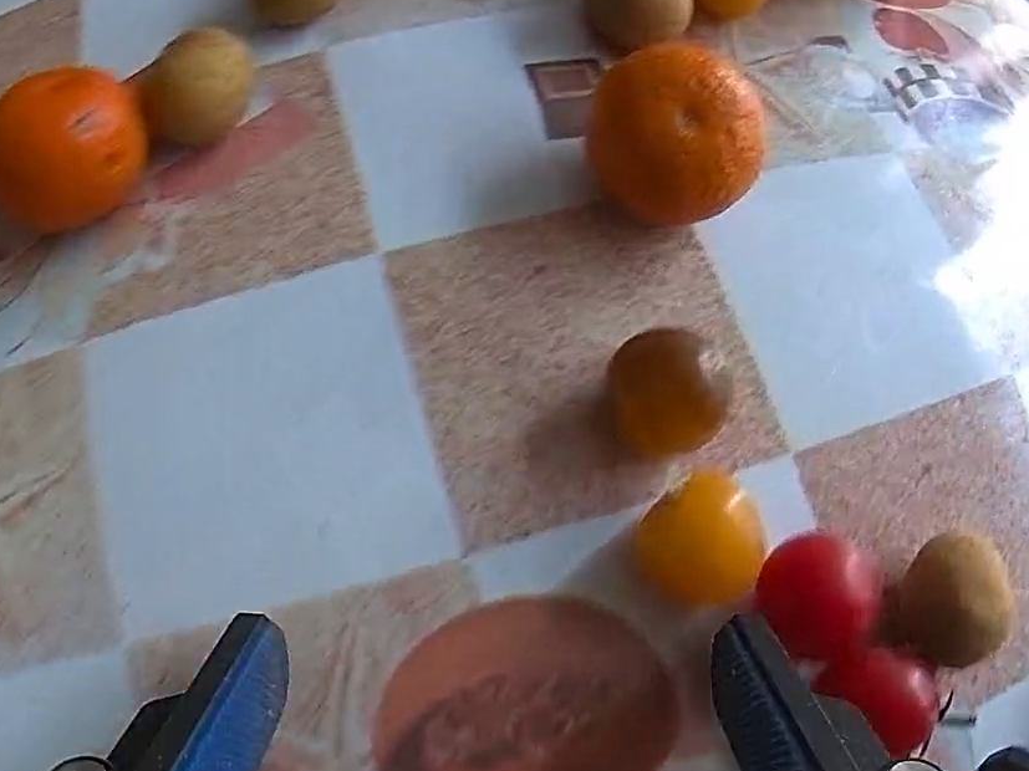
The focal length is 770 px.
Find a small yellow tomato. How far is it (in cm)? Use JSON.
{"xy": [702, 544], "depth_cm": 11.8}
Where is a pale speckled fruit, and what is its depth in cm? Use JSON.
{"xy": [197, 83], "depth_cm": 14.0}
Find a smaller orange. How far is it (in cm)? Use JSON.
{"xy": [66, 134], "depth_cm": 12.6}
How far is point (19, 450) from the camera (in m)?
0.134
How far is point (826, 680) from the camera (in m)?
0.117
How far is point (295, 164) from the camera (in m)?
0.158
